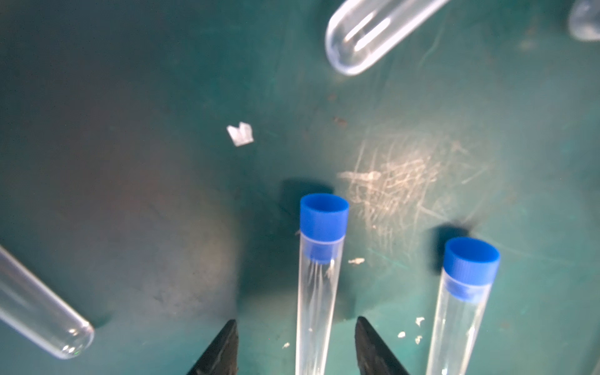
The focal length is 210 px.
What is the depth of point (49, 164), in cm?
7.0
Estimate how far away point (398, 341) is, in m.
0.111
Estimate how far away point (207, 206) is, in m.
0.077
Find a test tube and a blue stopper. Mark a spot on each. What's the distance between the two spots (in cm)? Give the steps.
Test tube: at (323, 208), depth ≈ 6.9 cm
Blue stopper: at (472, 258), depth ≈ 7.5 cm
Gap in the image plane ≈ 5.6 cm
Depth gap = 7.5 - 6.9 = 0.6 cm
Total distance = √(gap in the image plane² + depth gap²) = √(5.6² + 0.6²) = 5.6 cm
